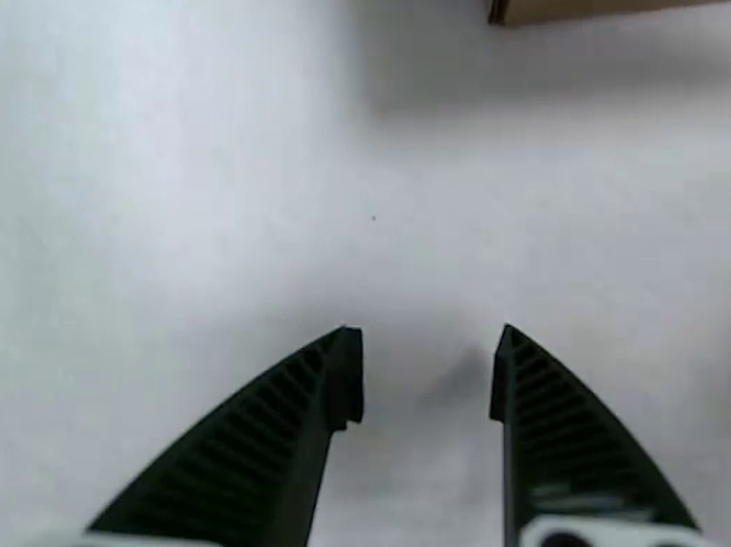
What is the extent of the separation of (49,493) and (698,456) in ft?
0.464

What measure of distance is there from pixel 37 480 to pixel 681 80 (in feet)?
0.552

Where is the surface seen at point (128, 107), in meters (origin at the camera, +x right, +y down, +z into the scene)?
(-0.052, -0.037, 0.141)

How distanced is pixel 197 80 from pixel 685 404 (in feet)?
0.406

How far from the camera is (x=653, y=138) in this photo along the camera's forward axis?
0.429 feet

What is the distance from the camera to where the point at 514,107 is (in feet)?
0.440

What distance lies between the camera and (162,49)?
142 mm

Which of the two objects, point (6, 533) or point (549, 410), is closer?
point (549, 410)

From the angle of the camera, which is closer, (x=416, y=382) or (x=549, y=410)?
(x=549, y=410)

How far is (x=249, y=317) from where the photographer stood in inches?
5.35

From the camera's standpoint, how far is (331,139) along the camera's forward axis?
0.135 metres

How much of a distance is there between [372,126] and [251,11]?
37 millimetres

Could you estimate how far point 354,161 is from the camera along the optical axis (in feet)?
0.441

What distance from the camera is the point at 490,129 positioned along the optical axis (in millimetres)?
134

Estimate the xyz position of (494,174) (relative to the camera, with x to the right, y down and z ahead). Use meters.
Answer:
(0.027, -0.021, 0.132)

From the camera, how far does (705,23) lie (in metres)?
0.131

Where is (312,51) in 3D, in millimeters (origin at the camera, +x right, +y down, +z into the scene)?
(-12, -48, 137)

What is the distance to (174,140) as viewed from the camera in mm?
140

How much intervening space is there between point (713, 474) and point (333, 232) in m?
0.091

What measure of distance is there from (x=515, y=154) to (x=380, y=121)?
3.0cm
